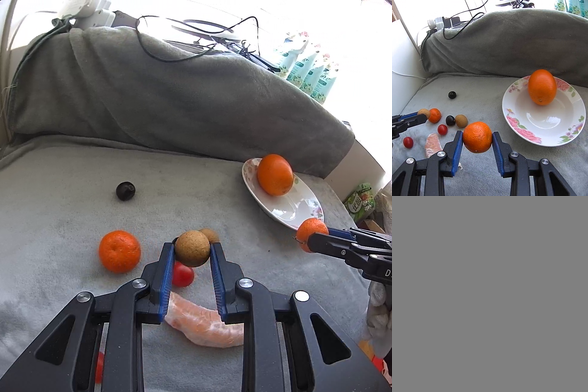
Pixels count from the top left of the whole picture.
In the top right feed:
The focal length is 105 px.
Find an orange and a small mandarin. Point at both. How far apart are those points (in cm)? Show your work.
Orange: at (542, 86), depth ~ 16.2 cm
Small mandarin: at (477, 137), depth ~ 10.6 cm
Gap across the image ~ 13.7 cm
Depth gap = 16.2 - 10.6 = 5.6 cm
Distance = sqrt(gap across the image**2 + depth gap**2) = sqrt(13.7**2 + 5.6**2) = 14.8 cm
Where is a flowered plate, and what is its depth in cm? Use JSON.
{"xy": [516, 126], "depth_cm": 16.4}
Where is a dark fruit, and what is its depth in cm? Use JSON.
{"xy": [450, 120], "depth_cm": 24.1}
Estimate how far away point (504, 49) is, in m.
0.228
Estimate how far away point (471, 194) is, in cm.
13.0
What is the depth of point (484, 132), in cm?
11.0
